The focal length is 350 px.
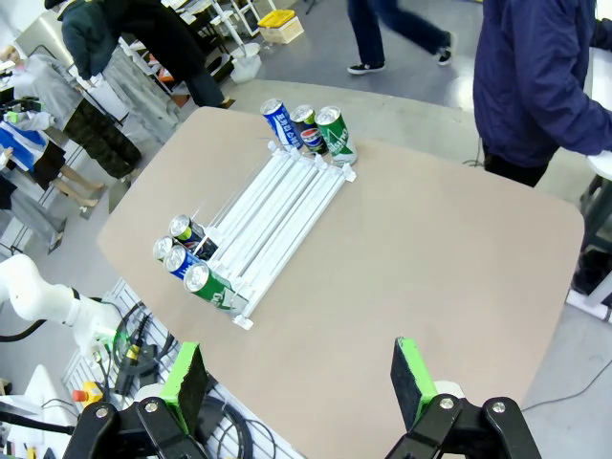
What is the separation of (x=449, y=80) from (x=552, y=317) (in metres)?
2.012

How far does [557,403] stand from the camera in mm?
1021

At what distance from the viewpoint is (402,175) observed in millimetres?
669

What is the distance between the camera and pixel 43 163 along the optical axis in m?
2.366

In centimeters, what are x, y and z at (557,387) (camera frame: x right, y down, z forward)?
(100.9, 60.4, 105.3)

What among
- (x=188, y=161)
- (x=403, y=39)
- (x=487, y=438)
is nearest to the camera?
(x=487, y=438)

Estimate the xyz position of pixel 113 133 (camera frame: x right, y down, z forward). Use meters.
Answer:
(-1.595, -0.861, 2.479)

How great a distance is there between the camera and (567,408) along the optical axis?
3.251ft

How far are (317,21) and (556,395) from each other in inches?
140.70

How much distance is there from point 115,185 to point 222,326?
2911mm

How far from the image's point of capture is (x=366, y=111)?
2.119 meters

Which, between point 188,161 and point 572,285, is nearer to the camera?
point 188,161

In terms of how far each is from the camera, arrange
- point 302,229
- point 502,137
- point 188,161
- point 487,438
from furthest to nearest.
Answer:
point 188,161, point 502,137, point 302,229, point 487,438

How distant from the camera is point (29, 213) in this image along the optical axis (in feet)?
8.686

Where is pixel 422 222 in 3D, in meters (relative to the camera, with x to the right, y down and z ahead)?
(0.208, -0.028, 0.605)

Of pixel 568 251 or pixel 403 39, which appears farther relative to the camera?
pixel 403 39

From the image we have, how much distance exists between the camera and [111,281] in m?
2.342

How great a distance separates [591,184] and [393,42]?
1.870 meters

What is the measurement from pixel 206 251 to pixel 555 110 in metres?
0.740

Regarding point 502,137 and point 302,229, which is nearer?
point 302,229

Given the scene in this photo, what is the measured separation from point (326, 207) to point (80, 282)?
8.918 feet

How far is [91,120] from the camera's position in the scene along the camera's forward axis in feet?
7.248

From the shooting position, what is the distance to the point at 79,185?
9.956 ft
